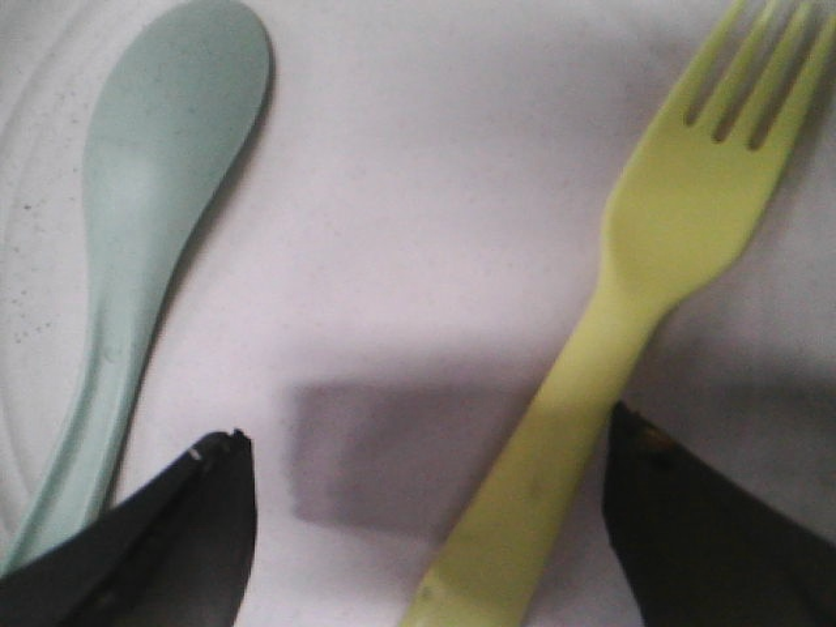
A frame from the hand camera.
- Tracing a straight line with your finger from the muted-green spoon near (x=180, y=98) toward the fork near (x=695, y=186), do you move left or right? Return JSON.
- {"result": "right"}
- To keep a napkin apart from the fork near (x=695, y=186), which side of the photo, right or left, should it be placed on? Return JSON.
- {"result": "left"}
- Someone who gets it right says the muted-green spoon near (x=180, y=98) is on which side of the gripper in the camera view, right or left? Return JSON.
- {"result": "left"}
